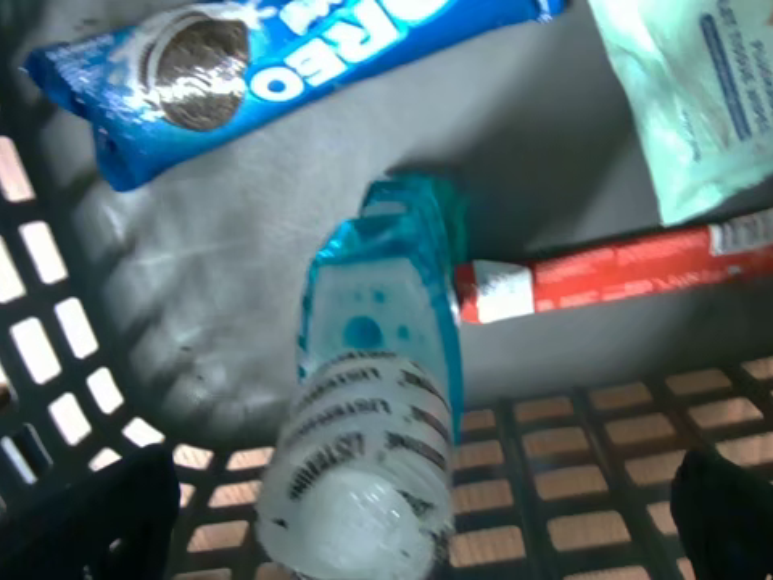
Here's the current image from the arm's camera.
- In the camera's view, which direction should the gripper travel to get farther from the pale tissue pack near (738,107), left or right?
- Left.
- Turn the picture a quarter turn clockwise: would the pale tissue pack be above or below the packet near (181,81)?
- Below.
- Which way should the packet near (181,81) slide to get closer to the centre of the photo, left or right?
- Right.
